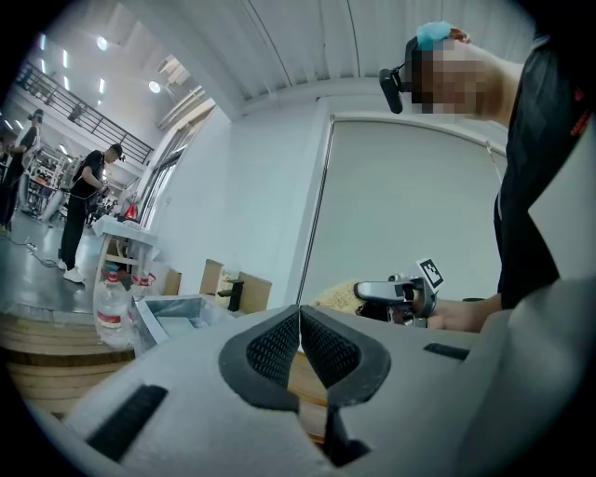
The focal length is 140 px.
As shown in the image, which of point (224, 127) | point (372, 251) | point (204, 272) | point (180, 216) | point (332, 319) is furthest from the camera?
point (224, 127)

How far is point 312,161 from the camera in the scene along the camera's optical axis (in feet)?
2.88

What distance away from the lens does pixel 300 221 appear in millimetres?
791

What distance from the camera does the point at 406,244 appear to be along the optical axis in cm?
77.4

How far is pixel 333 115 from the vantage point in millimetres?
1146

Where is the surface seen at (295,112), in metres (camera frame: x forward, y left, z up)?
(1.123, 0.026, 1.250)

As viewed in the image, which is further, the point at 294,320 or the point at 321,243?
the point at 321,243

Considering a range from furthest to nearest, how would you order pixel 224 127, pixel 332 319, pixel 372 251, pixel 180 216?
pixel 224 127 > pixel 180 216 > pixel 372 251 > pixel 332 319

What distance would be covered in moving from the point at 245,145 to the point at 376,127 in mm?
1304

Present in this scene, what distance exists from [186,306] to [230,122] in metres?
2.21

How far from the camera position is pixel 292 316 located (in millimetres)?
91

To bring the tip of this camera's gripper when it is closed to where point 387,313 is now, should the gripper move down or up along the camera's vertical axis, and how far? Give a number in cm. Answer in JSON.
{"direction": "down", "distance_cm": 8.8}

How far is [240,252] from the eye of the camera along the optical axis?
88.8 cm

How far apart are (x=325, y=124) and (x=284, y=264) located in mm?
1163

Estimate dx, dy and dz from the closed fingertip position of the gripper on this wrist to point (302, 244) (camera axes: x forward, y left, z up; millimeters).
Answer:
(709, -15, 9)

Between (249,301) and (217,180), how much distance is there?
1151 mm

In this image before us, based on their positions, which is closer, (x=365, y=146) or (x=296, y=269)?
(x=296, y=269)

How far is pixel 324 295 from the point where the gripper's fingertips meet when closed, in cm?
10.7

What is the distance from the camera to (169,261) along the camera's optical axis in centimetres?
119.4

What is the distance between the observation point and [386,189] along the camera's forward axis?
0.89 metres

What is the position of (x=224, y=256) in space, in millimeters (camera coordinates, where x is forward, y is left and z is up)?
(924, 523, -140)

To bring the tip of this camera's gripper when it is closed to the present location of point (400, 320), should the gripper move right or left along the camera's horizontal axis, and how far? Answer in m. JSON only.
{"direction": "right", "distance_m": 0.179}

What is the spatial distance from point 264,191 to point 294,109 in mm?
1029

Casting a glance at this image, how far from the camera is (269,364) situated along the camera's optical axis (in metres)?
0.07

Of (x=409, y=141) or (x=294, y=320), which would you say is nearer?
(x=294, y=320)

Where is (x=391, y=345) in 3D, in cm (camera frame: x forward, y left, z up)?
(4.9, -4.4, -5.2)

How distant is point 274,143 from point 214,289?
4.100 ft
